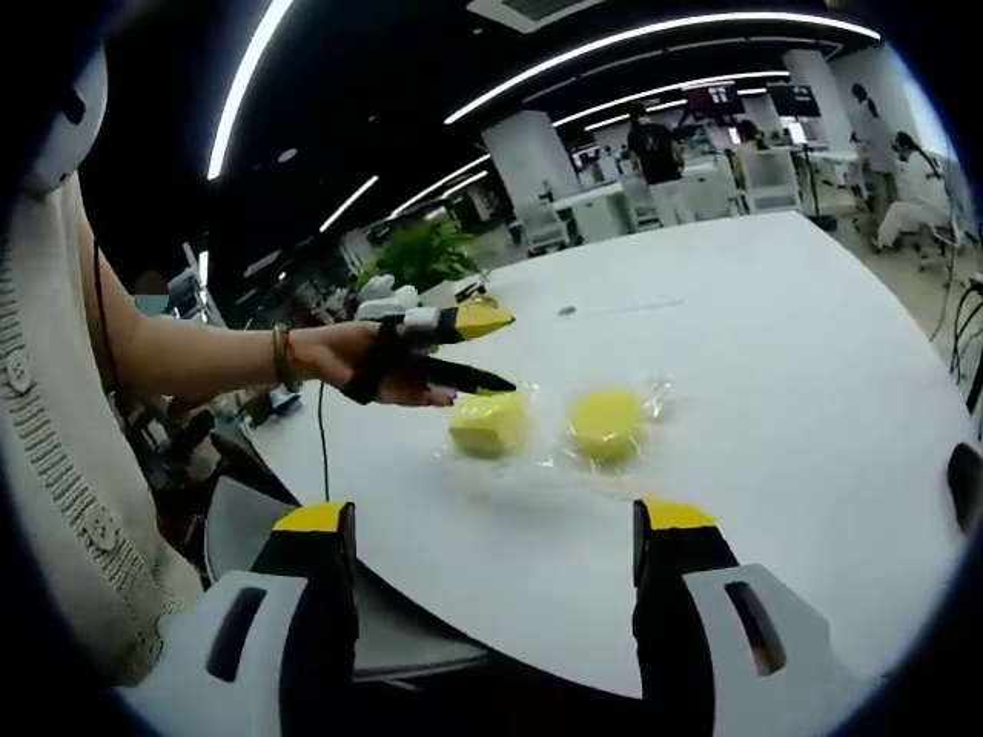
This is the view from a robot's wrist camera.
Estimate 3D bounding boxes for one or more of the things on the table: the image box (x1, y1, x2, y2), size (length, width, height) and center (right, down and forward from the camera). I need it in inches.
- yellow wrapped block: [570, 388, 644, 464], [3.1, 2.7, 1.5], [5.0, 2.6, 13.0] in

